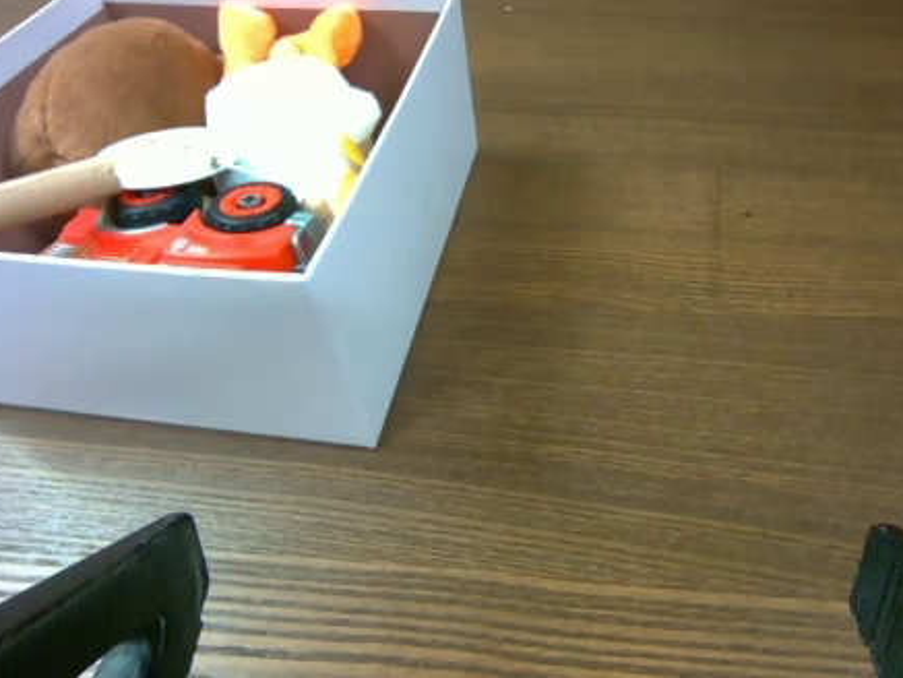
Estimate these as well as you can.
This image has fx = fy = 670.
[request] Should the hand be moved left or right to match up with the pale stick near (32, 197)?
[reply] left
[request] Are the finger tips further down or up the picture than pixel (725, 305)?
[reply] down
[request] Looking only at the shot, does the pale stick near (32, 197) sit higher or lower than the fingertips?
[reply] higher
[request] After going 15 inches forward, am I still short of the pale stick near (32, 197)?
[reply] nope
